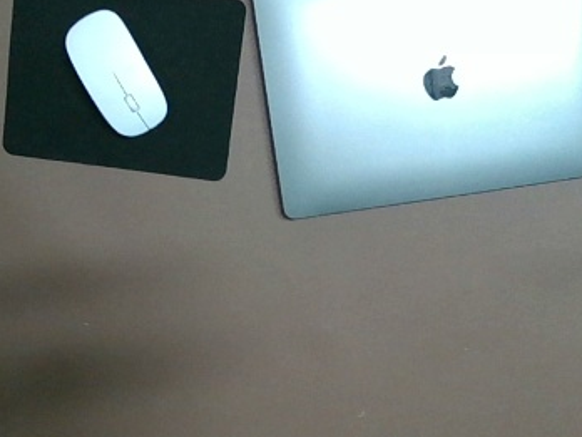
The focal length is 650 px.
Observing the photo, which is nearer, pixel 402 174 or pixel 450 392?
pixel 402 174

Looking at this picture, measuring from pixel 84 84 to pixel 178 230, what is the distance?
15.4 centimetres

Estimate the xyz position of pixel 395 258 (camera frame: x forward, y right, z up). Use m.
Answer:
(0.612, 0.096, -0.037)

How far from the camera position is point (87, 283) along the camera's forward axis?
0.600 m

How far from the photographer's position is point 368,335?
2.040 ft

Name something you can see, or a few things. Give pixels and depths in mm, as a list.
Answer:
- white mouse [116, 74]: 554 mm
- brown table [204, 342]: 615 mm
- laptop [439, 74]: 582 mm

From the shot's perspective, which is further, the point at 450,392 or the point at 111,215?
the point at 450,392

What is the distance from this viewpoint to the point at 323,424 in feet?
2.077

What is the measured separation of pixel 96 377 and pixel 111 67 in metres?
0.293

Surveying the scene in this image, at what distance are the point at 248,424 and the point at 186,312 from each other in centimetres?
12.7

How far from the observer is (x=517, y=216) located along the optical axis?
61.2 centimetres

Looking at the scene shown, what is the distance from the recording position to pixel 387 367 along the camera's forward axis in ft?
2.059

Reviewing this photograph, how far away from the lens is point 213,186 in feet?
1.943

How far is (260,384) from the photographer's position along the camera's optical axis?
0.624 metres

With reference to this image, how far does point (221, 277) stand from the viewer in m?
0.606

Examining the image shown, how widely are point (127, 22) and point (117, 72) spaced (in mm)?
49

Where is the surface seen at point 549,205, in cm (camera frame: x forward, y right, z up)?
(61.1, 23.5, 1.2)

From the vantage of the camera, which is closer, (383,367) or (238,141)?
(238,141)
